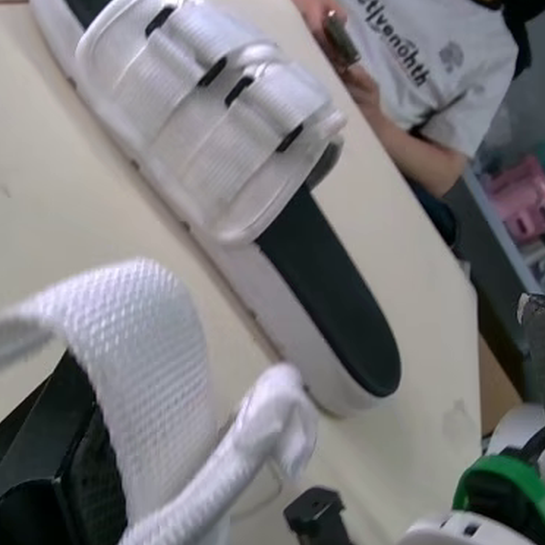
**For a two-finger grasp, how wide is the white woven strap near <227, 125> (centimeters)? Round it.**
10 centimeters

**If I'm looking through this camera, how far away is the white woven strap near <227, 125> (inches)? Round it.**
9 inches

